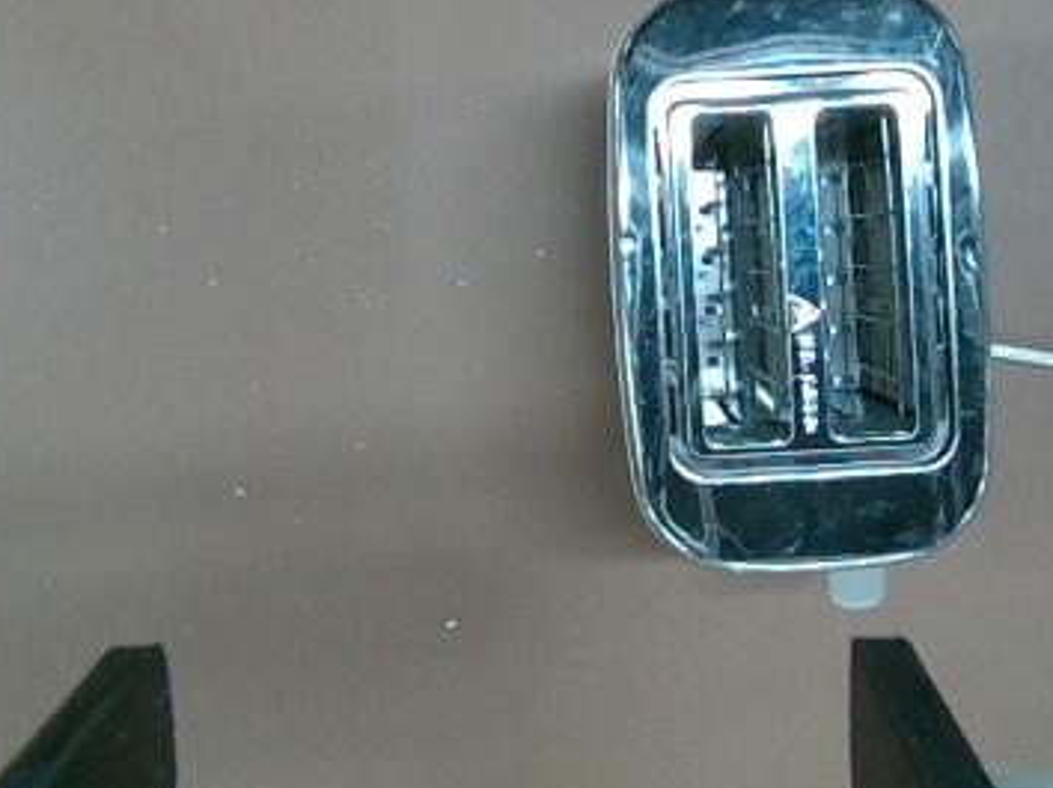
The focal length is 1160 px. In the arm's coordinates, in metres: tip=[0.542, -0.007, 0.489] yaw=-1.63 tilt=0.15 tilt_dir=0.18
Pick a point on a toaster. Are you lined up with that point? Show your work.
Toaster: at (801, 295)
Where the gripper would land: (592, 370)
Error right in the image ≈ 0.093 m
Error up in the image ≈ 0.045 m
Image right, in the arm's axes = (cos(yaw), sin(yaw)) = (cos(-1.63), sin(-1.63)) = (-0.059, -0.998)
Image up, in the arm's axes = (-sin(yaw), cos(yaw)) = (0.998, -0.059)
Move = error right × image right + error up × image up = 0.093 × (-0.059, -0.998) + 0.045 × (0.998, -0.059) = (0.039, -0.095) m
Goal = tip + move = (0.542, -0.007) + (0.039, -0.095) = (0.581, -0.102) m
Distance to move = √(0.039² + (-0.095)²) = 0.103 m
Lined up (within 0.02 m)? 0.103 ≥ 0.02, so no
